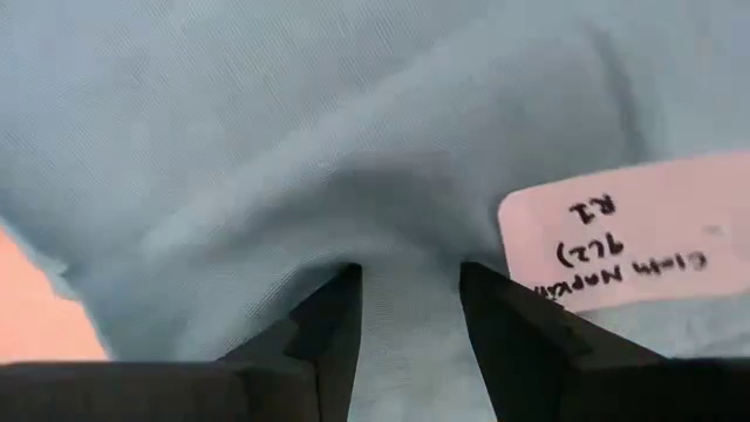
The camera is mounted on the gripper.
If the gripper sweeps from the far left of the camera view to the far right, does it pass the pink label located at [631, 235] before or after passing its current position?
a: before
b: after
b: after
In a top-bottom mirrored copy of this photo, which side shows the pink label located at [631, 235], left or right?
a: left
b: right
b: right
